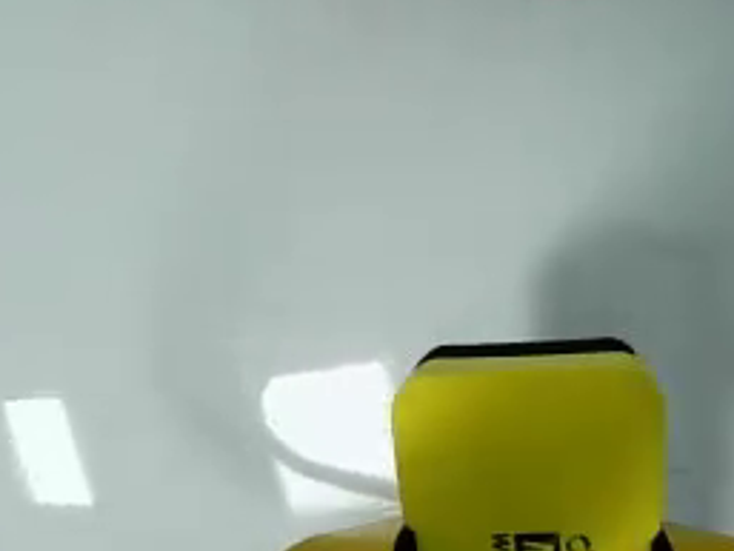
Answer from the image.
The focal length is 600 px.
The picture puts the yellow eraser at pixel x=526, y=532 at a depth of 9.1 centimeters.
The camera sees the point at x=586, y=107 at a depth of 15.5 centimeters.
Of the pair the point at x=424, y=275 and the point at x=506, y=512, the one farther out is the point at x=424, y=275.
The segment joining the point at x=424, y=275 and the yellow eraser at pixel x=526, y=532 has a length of 9.4 centimeters.
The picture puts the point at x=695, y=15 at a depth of 14.2 centimeters.
